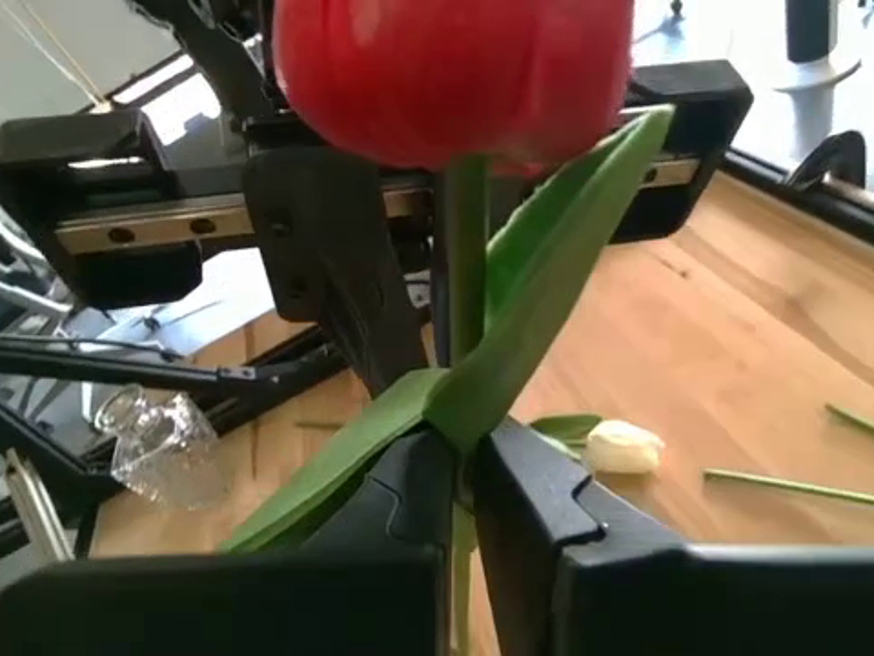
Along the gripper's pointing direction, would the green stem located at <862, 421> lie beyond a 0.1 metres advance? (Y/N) Y
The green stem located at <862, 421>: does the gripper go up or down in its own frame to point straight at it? down
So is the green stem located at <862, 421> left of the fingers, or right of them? right
